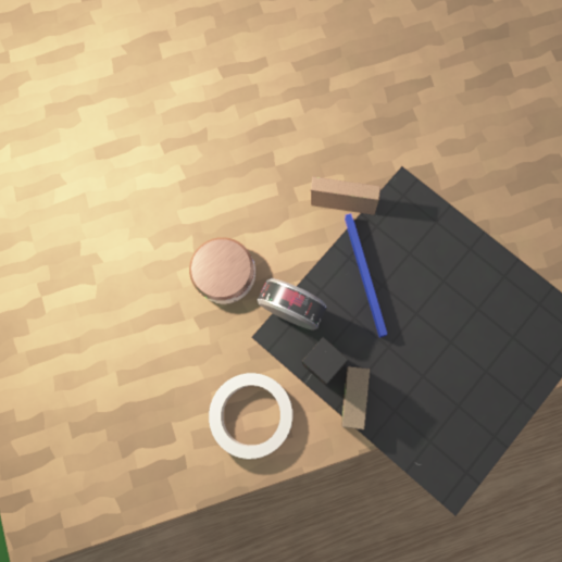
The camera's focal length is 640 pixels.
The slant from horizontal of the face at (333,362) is 0°.
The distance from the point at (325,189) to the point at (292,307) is 16.1 cm.
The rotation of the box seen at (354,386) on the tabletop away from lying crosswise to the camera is 83°.
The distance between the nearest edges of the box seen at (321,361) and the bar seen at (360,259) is 5.8 cm.
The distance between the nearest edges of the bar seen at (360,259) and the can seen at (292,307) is 6.1 cm.
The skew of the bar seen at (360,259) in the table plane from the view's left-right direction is 75°.
